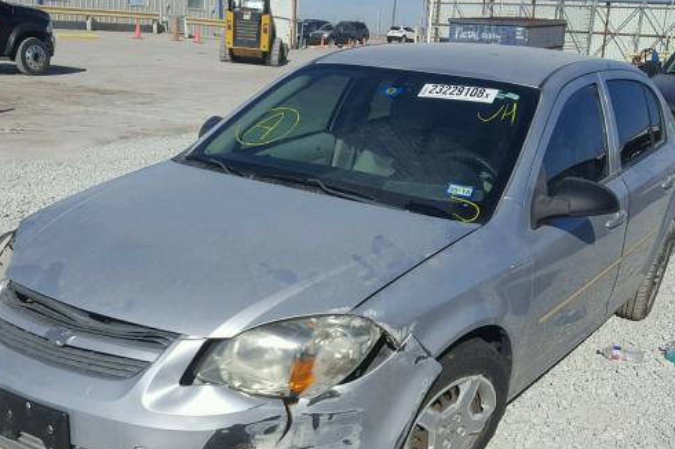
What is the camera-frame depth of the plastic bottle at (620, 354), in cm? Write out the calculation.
Edges: (597, 351), (644, 355)
Real size parallel to the image plane ≈ 27.5 cm
Size in pixels = √((644 − 597)² + (355 − 351)²) = 47 px
Focal length ≈ 800 px
Depth = focal length × real size ÷ size in pixels = 800 × 27.5 ÷ 47 = 468.1 cm
